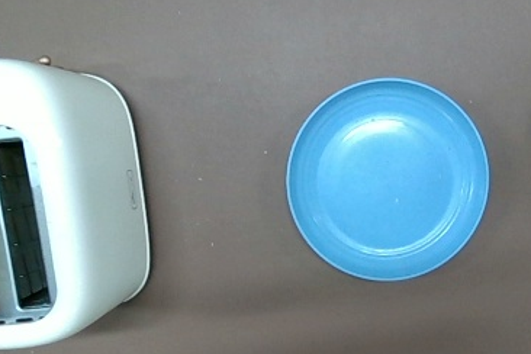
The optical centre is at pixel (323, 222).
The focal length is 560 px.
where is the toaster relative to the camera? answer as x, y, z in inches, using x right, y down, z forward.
(-8.2, -2.6, 16.3)
